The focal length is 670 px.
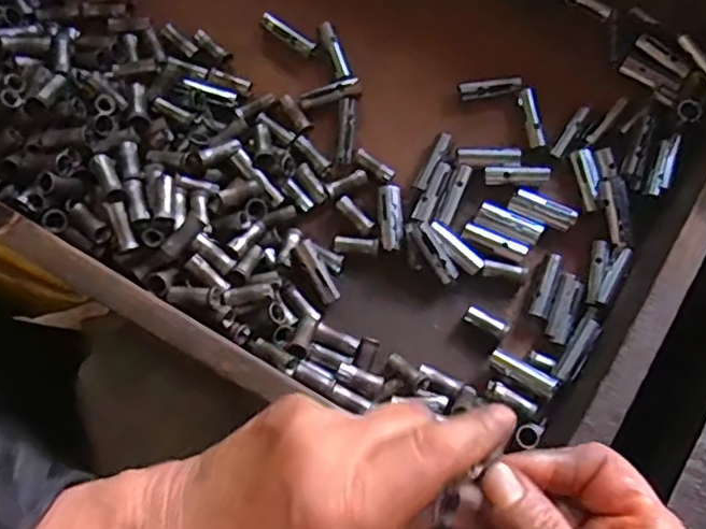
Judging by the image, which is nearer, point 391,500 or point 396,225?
point 391,500

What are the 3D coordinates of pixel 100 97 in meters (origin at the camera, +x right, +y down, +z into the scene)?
(-0.135, -0.090, 0.366)

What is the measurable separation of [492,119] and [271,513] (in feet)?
0.892

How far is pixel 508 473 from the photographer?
0.820ft

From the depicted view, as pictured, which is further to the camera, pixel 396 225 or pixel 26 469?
pixel 396 225

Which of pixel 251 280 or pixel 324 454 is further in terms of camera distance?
pixel 251 280

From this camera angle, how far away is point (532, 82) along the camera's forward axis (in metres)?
0.411

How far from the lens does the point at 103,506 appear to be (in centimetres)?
25.4

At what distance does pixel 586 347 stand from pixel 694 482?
82 millimetres

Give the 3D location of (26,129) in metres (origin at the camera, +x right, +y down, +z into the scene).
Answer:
(-0.171, -0.071, 0.360)

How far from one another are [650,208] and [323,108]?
199 mm

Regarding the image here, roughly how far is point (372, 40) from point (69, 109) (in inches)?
7.08

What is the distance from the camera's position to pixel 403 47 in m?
0.416

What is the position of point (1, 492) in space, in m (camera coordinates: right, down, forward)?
(-0.113, 0.073, 0.220)

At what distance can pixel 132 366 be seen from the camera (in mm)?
381

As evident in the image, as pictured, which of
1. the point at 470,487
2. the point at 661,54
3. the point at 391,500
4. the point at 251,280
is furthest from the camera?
the point at 661,54

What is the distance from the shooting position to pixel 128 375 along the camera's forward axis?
1.244 ft

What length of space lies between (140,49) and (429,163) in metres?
0.182

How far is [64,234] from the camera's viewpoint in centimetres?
34.9

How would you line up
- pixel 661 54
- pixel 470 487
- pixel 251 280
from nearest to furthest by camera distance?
pixel 470 487
pixel 251 280
pixel 661 54

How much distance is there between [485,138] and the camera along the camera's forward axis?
0.403 meters

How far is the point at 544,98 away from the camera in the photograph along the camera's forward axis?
1.335ft
